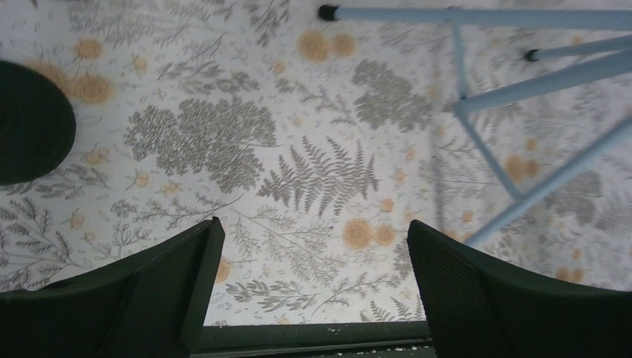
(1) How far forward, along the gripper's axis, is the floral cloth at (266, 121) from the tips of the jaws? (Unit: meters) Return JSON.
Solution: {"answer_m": 0.209}
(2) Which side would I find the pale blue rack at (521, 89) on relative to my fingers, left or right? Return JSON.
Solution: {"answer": "right"}
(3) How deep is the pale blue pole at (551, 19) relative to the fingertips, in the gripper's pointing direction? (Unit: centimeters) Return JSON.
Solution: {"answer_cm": 17.7}
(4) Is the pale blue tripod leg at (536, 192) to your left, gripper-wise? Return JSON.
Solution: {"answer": false}
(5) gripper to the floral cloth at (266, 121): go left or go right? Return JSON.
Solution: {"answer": "left"}
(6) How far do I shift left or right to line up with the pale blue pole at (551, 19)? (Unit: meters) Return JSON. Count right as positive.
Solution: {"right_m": 0.186}
